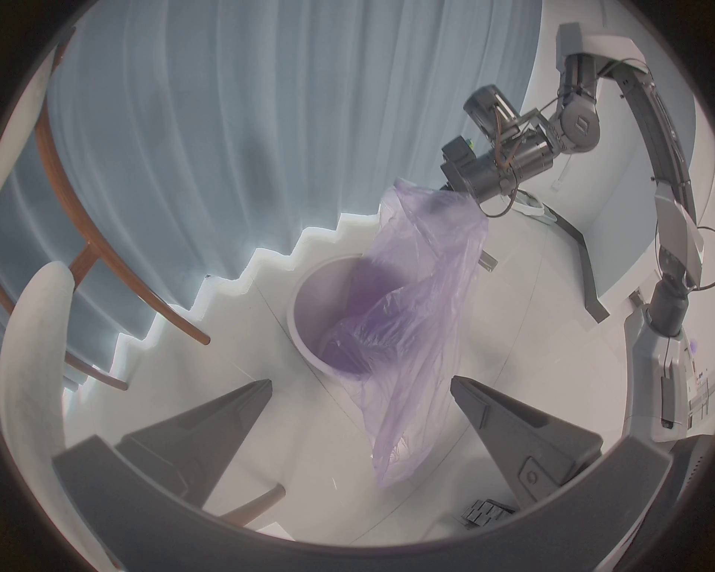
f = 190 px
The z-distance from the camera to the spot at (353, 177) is 67.2 centimetres.
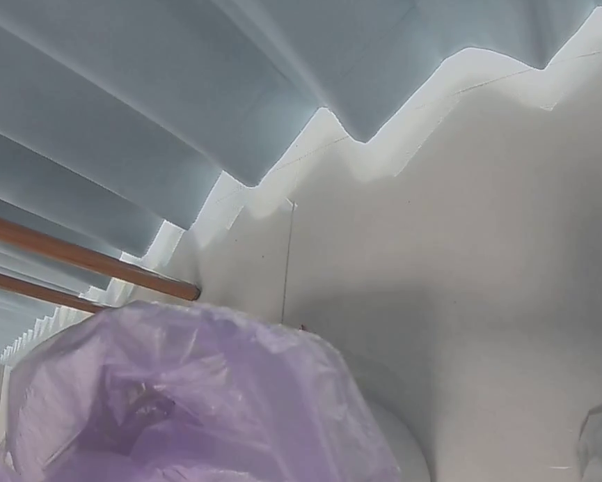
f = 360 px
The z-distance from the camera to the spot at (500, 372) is 24.9 centimetres.
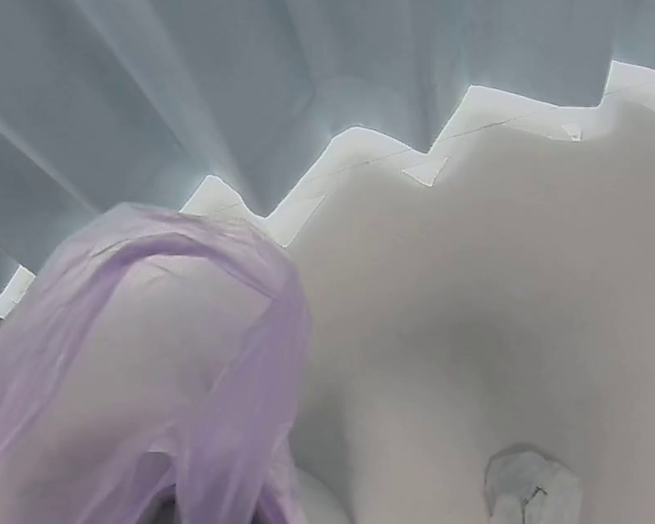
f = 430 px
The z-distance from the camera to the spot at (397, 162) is 56.2 centimetres.
